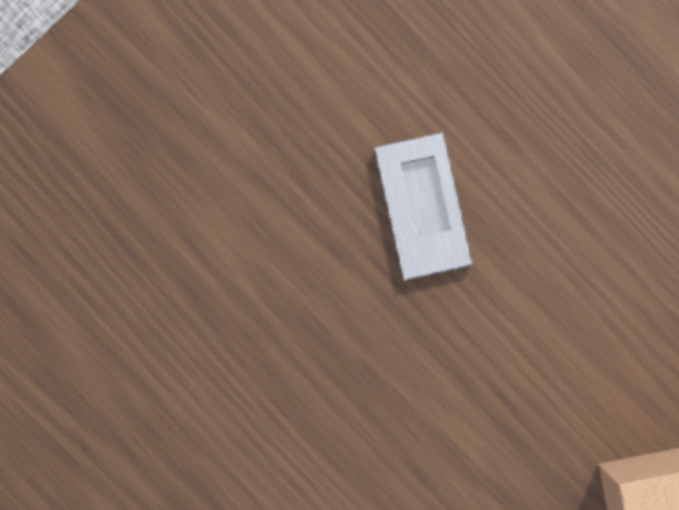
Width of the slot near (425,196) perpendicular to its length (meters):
0.020
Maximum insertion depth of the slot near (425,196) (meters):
0.010
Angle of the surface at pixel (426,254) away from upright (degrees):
90
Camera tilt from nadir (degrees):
5
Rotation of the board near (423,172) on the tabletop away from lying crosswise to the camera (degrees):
78
